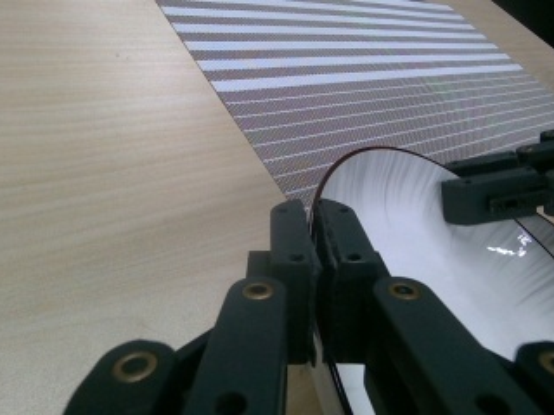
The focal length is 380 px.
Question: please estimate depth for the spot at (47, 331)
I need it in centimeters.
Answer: about 13.6 centimeters

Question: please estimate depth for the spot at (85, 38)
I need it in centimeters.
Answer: about 23.6 centimeters

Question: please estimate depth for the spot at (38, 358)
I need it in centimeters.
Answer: about 13.0 centimeters

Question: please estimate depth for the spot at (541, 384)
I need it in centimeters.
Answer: about 5.2 centimeters

